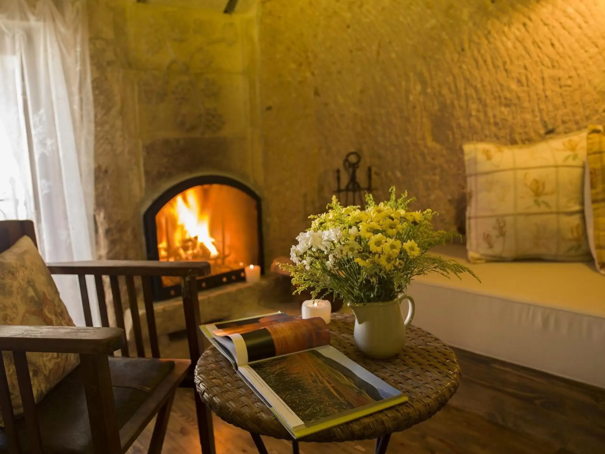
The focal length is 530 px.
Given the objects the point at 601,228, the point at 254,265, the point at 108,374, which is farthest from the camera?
the point at 254,265

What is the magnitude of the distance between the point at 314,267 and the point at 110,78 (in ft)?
5.54

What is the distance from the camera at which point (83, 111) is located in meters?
2.27

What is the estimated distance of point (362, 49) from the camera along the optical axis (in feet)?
9.90

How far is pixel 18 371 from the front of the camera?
3.52ft

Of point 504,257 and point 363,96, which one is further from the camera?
point 363,96

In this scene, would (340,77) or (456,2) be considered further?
(340,77)

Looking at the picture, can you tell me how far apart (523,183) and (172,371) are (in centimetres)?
152

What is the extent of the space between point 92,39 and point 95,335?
5.66ft

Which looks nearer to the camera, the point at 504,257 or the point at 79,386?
the point at 79,386

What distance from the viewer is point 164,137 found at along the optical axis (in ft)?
8.70

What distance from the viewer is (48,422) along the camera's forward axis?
1.21 metres

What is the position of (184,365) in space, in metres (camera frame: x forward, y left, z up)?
(1.56, 0.35, -0.41)

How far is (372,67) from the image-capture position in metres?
2.99

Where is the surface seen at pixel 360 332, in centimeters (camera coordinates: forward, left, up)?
(122, -13, -24)

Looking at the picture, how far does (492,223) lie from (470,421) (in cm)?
77

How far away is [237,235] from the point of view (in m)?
3.06

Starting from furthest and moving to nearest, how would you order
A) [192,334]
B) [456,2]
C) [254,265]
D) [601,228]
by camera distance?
[254,265] → [456,2] → [601,228] → [192,334]

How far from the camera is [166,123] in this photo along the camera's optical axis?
2.65 m

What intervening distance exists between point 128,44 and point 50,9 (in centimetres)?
41

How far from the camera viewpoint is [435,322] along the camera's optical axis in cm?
197

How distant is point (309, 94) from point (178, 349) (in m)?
1.65

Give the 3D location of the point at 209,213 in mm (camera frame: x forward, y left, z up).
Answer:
(2910, 514, 73)
